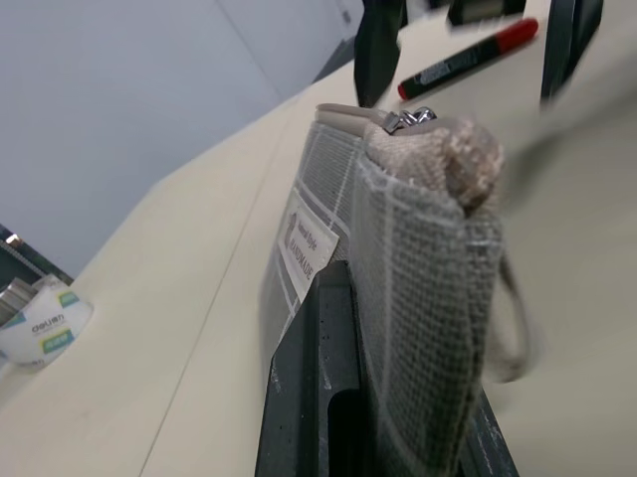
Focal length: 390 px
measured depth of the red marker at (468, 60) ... 32.8 centimeters
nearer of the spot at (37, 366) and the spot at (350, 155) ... The spot at (350, 155)
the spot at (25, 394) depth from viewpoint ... 37.1 centimeters
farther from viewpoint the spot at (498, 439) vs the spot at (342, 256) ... The spot at (342, 256)
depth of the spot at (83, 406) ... 28.9 centimeters
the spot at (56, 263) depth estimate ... 77.8 centimeters
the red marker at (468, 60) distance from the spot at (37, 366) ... 50.2 centimeters
